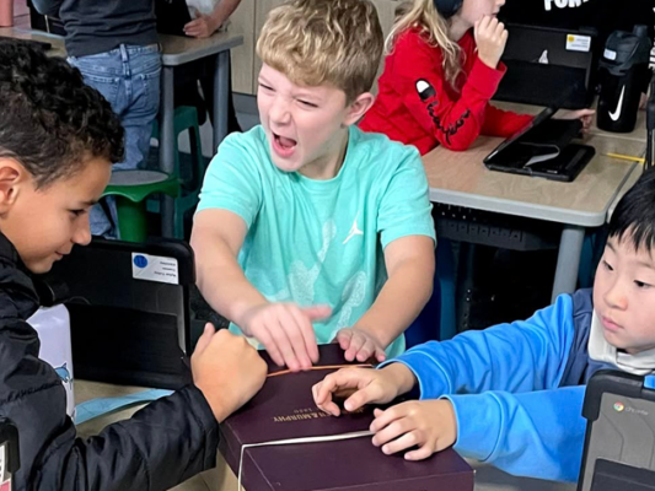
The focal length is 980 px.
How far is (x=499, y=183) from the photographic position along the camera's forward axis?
223cm

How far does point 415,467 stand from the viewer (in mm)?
980

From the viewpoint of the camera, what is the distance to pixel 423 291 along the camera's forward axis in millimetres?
1569

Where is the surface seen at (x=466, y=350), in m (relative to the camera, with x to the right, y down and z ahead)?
(0.19, 0.14, 1.33)

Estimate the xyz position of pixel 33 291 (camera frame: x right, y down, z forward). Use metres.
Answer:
(-0.31, 0.05, 1.02)

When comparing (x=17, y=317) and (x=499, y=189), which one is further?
(x=499, y=189)

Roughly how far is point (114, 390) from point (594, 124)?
1.82 metres

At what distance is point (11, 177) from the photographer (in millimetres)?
1008

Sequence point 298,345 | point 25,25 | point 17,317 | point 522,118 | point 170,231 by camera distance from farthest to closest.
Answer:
point 25,25 > point 170,231 > point 522,118 > point 298,345 > point 17,317

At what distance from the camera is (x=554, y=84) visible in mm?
2602

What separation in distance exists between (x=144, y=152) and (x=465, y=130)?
133 centimetres

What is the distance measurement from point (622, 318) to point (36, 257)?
717 mm

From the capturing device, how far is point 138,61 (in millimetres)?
3107

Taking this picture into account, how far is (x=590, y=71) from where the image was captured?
259cm

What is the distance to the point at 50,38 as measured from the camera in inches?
142

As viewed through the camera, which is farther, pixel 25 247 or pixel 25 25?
pixel 25 25

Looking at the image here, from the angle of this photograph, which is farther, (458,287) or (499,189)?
(458,287)

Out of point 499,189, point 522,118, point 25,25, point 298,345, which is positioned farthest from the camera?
point 25,25

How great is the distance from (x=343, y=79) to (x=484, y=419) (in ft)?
2.22

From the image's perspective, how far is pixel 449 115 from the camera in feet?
7.83

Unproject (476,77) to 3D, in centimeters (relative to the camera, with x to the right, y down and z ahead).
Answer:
(35, -39, 233)

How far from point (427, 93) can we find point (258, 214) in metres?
0.87

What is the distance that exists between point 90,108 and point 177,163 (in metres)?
2.60
